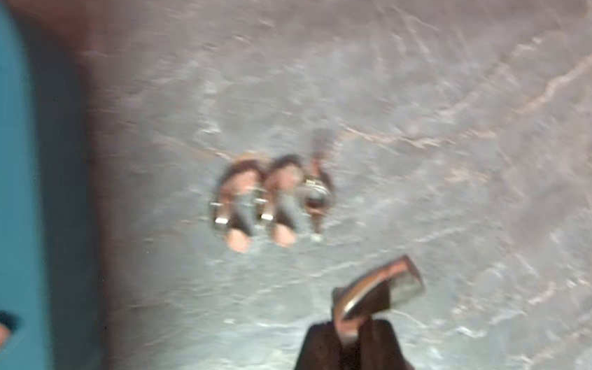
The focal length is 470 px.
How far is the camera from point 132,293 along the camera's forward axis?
22.8cm

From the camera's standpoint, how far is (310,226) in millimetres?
219

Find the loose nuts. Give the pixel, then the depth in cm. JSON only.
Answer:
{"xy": [273, 204], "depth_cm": 21.6}

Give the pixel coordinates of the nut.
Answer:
[378,292]

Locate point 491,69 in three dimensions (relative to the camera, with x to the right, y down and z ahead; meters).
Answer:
(0.091, -0.049, 0.206)

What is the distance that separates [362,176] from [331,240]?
30 mm

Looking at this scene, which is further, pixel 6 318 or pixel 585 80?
pixel 6 318

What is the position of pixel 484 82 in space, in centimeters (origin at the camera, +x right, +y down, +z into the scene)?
(8.8, -4.4, 20.7)

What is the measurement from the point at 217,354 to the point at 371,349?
5.94 inches

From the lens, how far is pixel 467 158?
0.212 metres

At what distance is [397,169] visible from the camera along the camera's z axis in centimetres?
21.4

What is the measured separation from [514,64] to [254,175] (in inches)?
5.06

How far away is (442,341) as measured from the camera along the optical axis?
0.731 ft

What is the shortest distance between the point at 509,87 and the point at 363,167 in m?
0.077

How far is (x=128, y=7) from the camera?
212 millimetres

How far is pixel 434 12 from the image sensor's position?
20.4cm

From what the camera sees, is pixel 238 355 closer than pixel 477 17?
No

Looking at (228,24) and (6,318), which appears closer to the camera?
(228,24)

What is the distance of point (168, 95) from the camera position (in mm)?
216
